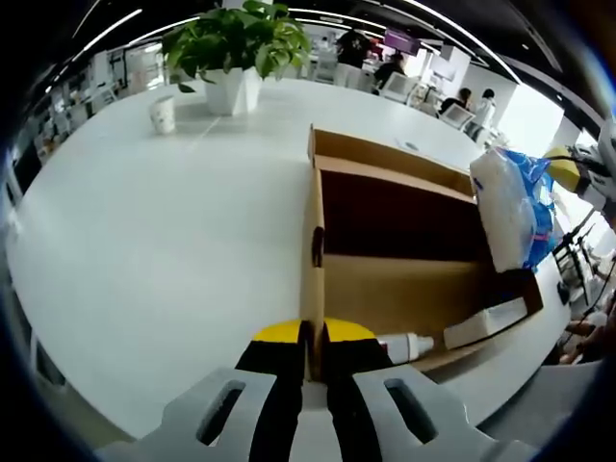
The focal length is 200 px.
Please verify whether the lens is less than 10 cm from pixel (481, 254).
No
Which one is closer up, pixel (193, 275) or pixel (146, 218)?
pixel (193, 275)
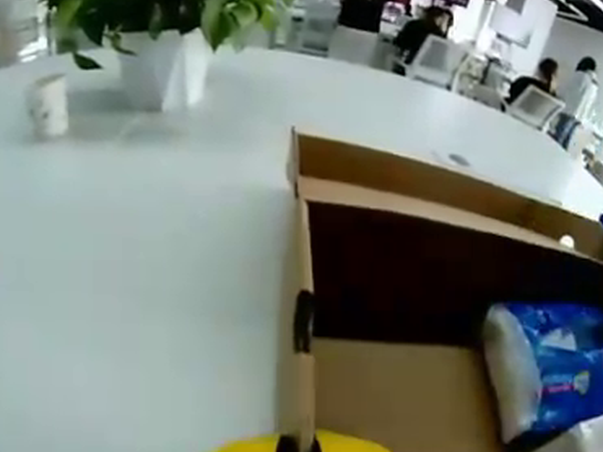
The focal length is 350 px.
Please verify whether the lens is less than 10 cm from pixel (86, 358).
No
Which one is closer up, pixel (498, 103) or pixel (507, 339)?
pixel (507, 339)
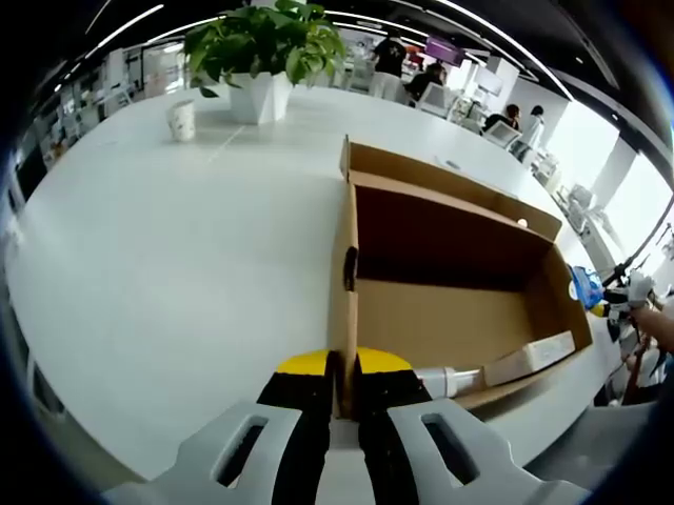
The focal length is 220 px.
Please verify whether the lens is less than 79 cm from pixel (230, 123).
Yes
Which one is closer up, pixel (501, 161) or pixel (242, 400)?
pixel (242, 400)
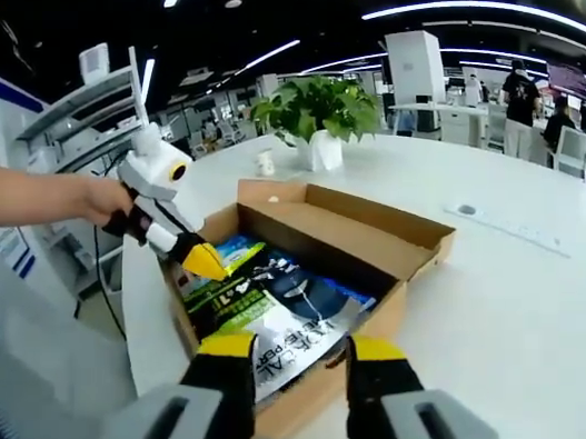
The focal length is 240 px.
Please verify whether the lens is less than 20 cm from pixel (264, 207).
No
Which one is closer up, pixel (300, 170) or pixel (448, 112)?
pixel (300, 170)
